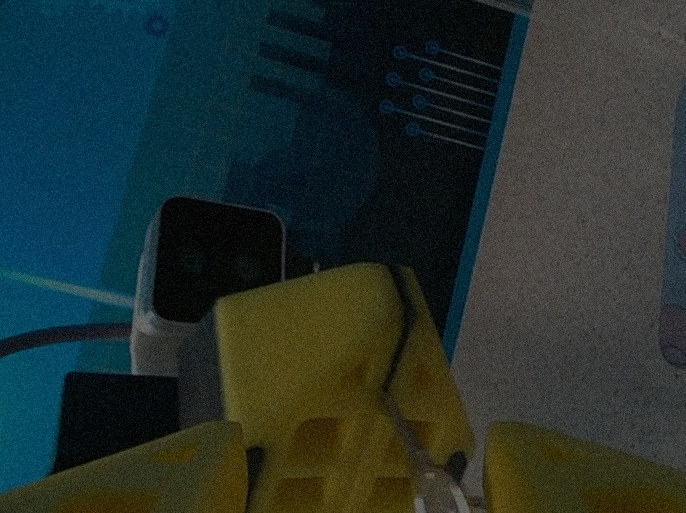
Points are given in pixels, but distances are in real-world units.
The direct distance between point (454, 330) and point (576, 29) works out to 35.9 cm.
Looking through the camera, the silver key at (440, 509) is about 9.5 cm away.
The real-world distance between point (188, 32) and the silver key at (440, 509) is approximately 74.0 cm.
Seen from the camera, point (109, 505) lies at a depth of 7.5 cm.
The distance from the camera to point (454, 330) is 74.1 cm.
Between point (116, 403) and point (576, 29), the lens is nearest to point (116, 403).
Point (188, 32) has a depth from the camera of 73.6 cm.
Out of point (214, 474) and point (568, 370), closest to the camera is point (214, 474).
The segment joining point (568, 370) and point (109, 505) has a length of 42.4 cm.
